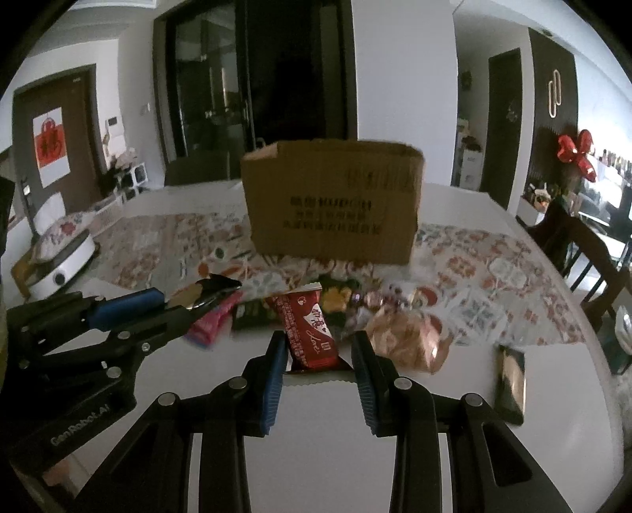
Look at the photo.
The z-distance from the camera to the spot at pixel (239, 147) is 1.570 m.
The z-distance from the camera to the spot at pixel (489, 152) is 2.413 m.
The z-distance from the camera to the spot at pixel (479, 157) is 2.612 m.
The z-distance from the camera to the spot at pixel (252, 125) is 1.448 m.
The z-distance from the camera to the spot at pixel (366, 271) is 0.324 m.
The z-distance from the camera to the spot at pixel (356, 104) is 1.147 m.
